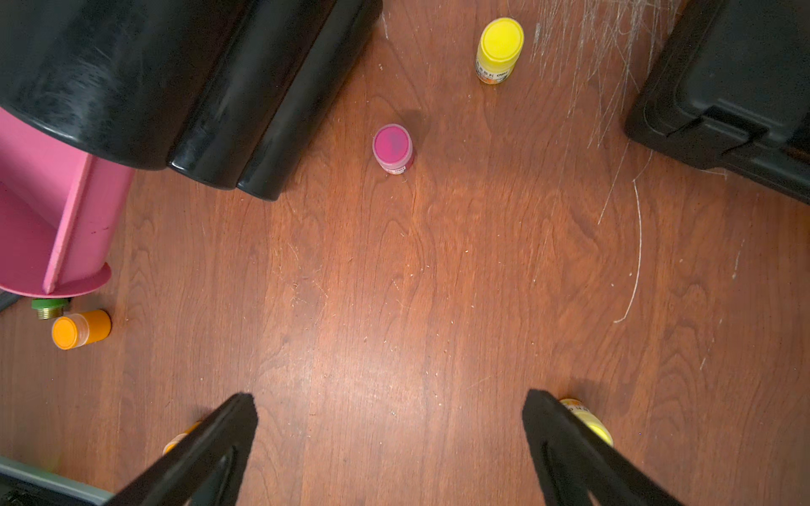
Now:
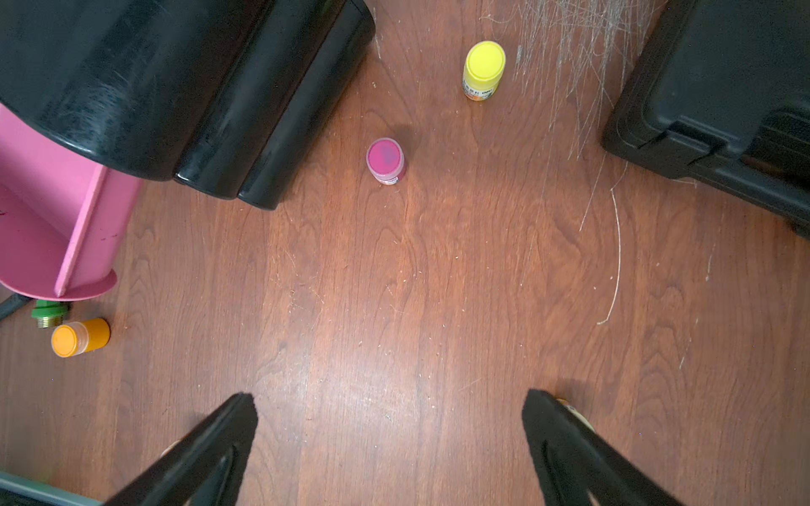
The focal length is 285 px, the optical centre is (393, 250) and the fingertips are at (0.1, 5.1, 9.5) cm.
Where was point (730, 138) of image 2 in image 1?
[772, 125]
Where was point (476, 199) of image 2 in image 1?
[488, 190]
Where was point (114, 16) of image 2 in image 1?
out of view
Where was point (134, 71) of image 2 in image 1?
[118, 48]
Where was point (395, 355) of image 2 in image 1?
[402, 351]
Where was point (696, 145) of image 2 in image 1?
[734, 132]
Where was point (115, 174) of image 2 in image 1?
[102, 163]
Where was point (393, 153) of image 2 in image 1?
[401, 141]
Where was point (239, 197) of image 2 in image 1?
[239, 187]
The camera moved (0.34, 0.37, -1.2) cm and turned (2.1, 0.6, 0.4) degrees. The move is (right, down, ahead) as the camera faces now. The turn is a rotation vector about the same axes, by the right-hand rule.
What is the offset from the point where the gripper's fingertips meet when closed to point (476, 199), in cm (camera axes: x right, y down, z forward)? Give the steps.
Same point in image 1: (488, 190)
Lens distortion: small
Corrected for the turn = (488, 190) rotated by (-2.1, -0.6, -0.4) degrees = (484, 200)
Disparity in x = 484 − 476 = 8 px, too small to triangulate
Depth ≈ 27.3 cm
Right of the camera ≈ 8.0 cm
Down from the camera ≈ -4.5 cm
From the fingertips = (right, down, depth) − fingertips = (8.0, -4.5, 27.3) − (0.1, 5.1, 9.5) = (7.9, -9.6, 17.8) cm
Between the fingers? no
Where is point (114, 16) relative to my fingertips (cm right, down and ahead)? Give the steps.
Same point in image 1: out of view, so can't triangulate
Depth ≈ 12.8 cm
Right of the camera ≈ -12.6 cm
Down from the camera ≈ -9.8 cm
From the fingertips = (right, down, depth) − fingertips = (-12.6, -9.8, 12.8) − (0.1, 5.1, 9.5) = (-12.7, -14.9, 3.3) cm
Between the fingers? no
